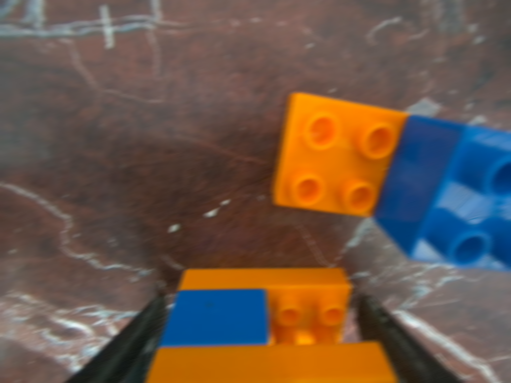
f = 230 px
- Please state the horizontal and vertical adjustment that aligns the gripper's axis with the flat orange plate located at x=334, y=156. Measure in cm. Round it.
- right: 2 cm, up: 6 cm
